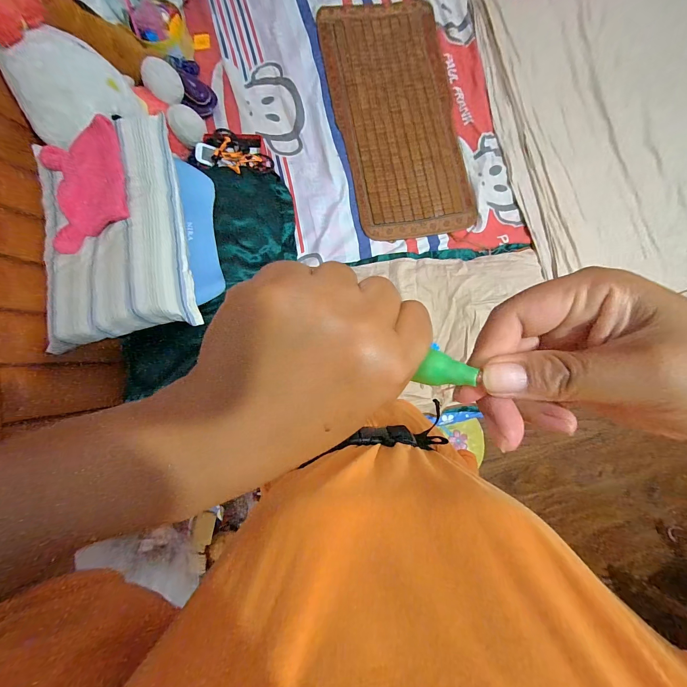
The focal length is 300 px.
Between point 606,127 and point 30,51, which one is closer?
point 30,51

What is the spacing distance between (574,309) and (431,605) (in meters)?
0.17

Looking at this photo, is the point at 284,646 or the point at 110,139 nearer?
the point at 284,646

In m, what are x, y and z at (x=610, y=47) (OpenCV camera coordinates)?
(0.819, -0.910, 0.909)

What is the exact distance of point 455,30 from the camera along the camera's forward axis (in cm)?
91.9

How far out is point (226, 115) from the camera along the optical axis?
2.799 feet

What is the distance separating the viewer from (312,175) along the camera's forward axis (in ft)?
2.77

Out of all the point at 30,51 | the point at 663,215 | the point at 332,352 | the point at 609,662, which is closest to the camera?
the point at 332,352

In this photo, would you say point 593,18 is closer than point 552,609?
No

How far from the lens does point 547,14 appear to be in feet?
3.02

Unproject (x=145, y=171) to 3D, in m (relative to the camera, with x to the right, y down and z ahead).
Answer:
(-0.361, -0.314, 0.540)

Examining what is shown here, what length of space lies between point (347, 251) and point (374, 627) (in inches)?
30.63

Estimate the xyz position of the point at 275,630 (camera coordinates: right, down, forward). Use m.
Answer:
(-0.036, 0.152, 0.157)

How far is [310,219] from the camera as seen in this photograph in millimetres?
825

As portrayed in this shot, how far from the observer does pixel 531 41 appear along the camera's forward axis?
3.032ft

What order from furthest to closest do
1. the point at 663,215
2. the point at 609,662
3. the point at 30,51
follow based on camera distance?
1. the point at 663,215
2. the point at 30,51
3. the point at 609,662

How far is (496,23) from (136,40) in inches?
41.34

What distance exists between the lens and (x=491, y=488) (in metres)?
0.25

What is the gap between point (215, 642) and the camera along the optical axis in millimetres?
157

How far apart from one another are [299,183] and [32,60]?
1.735 ft

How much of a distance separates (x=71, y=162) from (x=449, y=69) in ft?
3.40

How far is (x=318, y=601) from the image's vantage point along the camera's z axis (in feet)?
0.55
